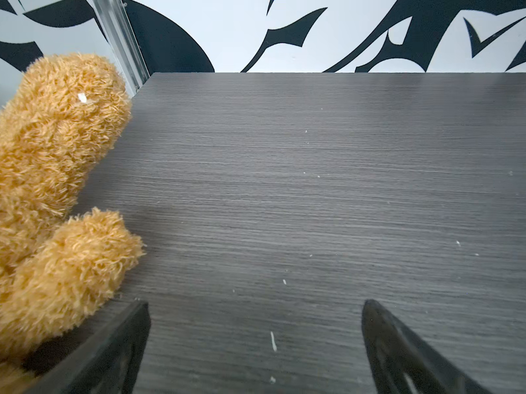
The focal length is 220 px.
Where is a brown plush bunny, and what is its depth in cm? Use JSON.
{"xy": [25, 271], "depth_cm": 11.6}
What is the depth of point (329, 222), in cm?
18.8
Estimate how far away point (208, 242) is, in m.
0.180
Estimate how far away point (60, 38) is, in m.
0.318
